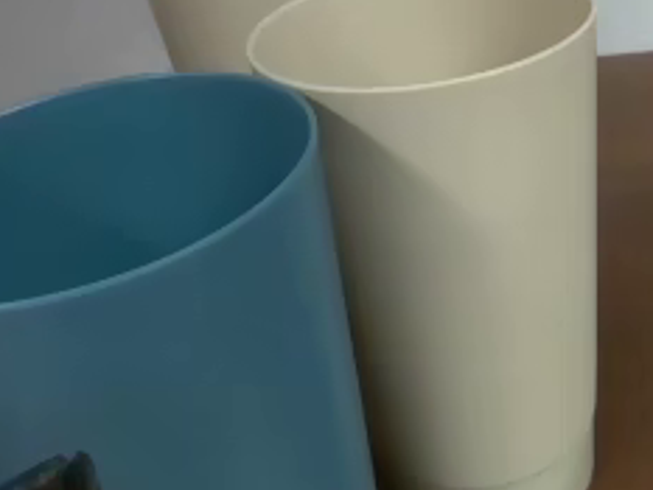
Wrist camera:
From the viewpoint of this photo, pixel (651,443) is 313 mm away.
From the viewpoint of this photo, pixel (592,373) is 282 mm away.
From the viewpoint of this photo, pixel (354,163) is 225 mm away.
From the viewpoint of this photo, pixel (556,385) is 267 mm away.
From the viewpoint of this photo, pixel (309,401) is 205 mm away.
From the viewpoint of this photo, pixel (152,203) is 262 mm away.
